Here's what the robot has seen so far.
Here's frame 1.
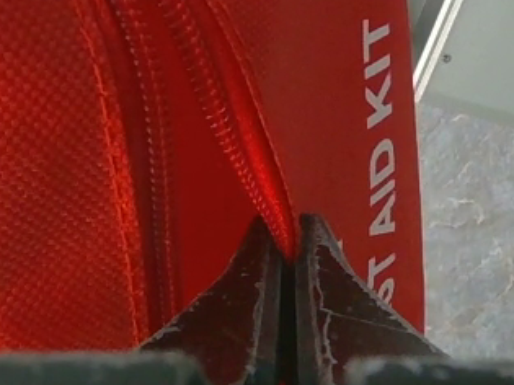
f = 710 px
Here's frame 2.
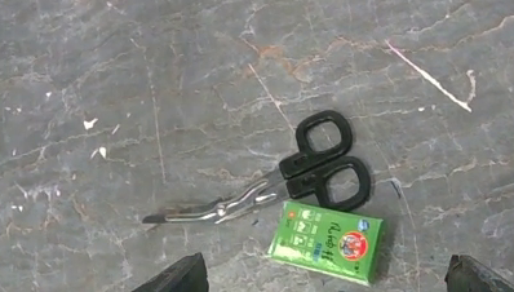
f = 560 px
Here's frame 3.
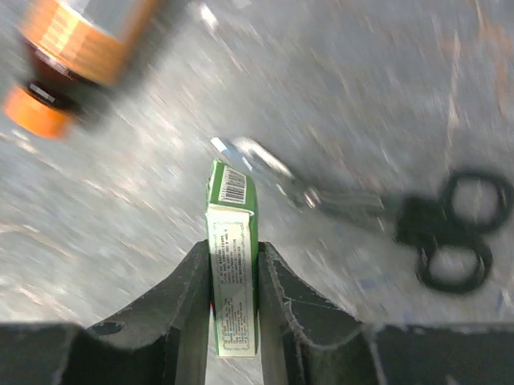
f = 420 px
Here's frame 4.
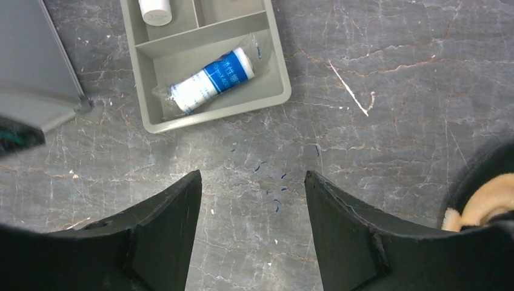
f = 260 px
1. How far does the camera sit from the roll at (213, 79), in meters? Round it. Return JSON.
{"estimate_m": 0.25}
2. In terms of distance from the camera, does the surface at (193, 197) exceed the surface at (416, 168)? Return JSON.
{"estimate": false}
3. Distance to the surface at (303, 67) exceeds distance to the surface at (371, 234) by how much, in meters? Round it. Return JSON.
{"estimate_m": 0.21}
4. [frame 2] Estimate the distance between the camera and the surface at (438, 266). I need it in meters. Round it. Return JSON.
{"estimate_m": 0.29}
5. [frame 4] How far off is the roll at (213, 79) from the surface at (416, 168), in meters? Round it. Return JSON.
{"estimate_m": 0.22}
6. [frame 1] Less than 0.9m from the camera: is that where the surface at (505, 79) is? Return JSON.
{"estimate": true}
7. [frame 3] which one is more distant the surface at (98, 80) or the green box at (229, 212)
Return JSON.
{"estimate": "surface at (98, 80)"}
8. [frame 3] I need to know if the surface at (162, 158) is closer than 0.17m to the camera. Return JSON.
{"estimate": false}
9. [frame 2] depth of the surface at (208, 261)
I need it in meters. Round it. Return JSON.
{"estimate_m": 0.34}
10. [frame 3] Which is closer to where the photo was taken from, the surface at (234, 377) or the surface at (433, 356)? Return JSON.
{"estimate": "surface at (433, 356)"}
